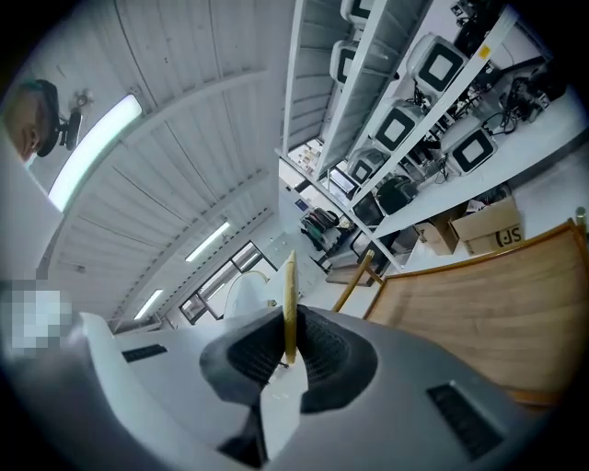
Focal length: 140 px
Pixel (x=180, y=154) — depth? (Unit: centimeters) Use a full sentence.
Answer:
Pixel (x=180, y=154) sits 129.1 centimeters from the camera.
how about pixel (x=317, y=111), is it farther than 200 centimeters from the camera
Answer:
Nope
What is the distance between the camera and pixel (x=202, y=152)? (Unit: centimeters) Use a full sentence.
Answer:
From the lens, pixel (x=202, y=152) is about 151.2 centimeters away.
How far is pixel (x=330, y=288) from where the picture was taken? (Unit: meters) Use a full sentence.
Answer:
Pixel (x=330, y=288) is at a depth of 2.865 meters.
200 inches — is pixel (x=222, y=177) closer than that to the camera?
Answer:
Yep
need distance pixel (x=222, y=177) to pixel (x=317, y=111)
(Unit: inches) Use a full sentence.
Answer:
The 3D distance between pixel (x=222, y=177) and pixel (x=317, y=111) comes to 71.9 inches.
